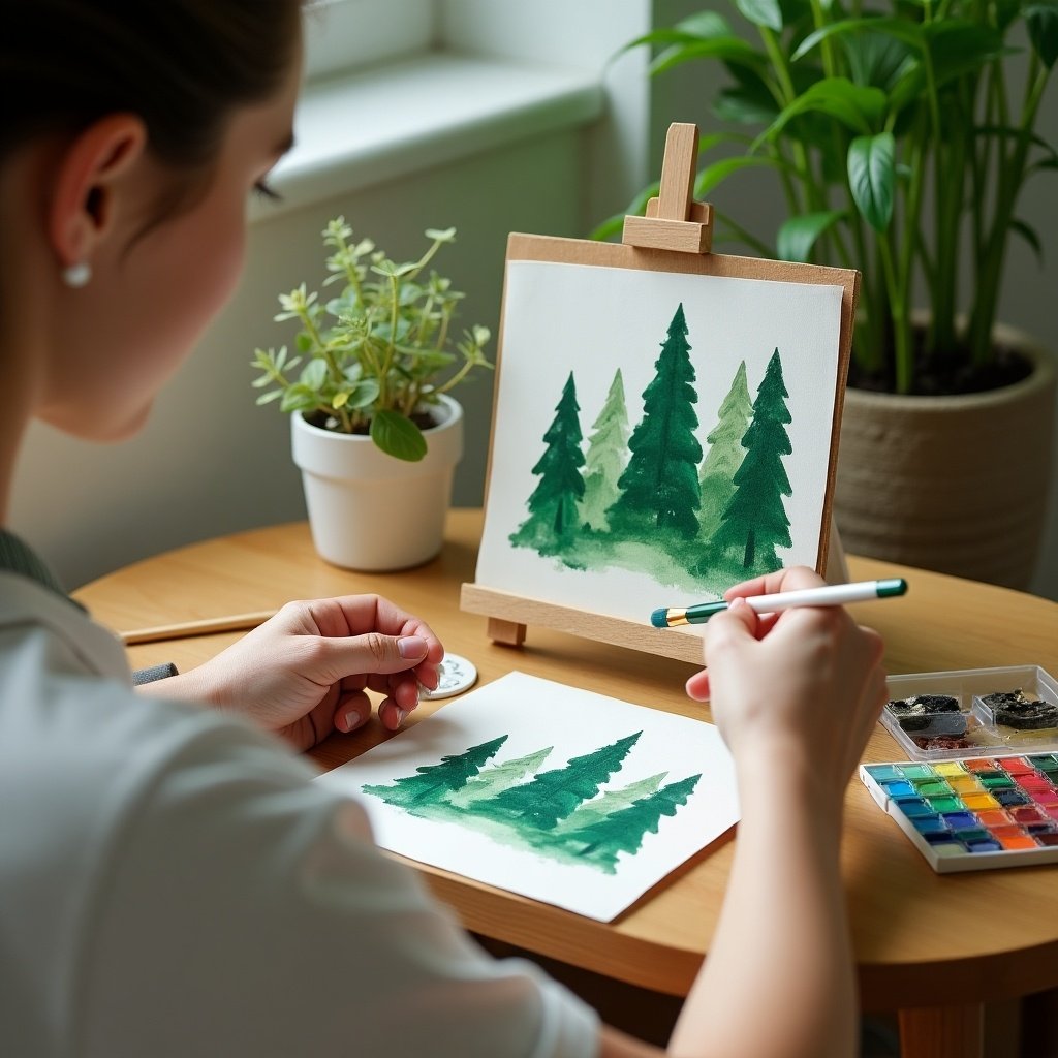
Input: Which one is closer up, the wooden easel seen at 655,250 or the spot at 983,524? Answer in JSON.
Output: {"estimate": "wooden easel seen at 655,250"}
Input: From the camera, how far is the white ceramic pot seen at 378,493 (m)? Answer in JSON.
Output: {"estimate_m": 1.527}
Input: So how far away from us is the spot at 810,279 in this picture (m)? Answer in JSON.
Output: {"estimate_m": 1.335}
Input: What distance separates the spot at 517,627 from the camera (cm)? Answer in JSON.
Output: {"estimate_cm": 143.7}
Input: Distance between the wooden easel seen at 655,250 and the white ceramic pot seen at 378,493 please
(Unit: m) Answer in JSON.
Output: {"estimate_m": 0.273}
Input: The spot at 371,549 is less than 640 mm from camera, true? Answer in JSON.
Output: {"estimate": false}
